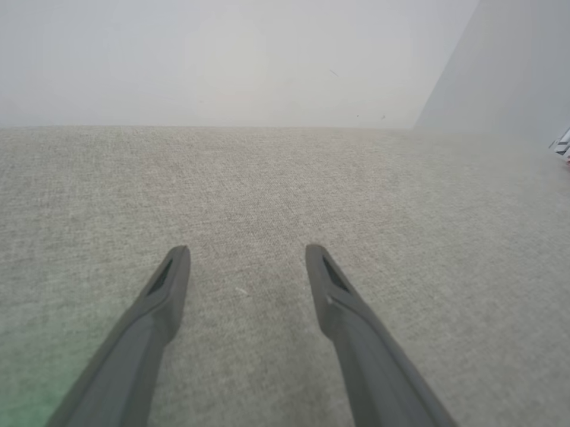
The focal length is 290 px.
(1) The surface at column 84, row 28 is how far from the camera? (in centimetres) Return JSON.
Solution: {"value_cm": 25.8}
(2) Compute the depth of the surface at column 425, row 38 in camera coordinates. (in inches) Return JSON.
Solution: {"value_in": 21.0}
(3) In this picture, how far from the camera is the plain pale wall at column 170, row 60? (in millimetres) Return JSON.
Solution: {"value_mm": 321}
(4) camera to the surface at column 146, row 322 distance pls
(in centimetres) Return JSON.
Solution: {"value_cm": 6.9}
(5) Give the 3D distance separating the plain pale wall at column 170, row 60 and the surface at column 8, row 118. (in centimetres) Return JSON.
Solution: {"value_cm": 18.6}
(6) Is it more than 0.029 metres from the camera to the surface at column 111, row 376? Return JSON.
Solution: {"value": true}
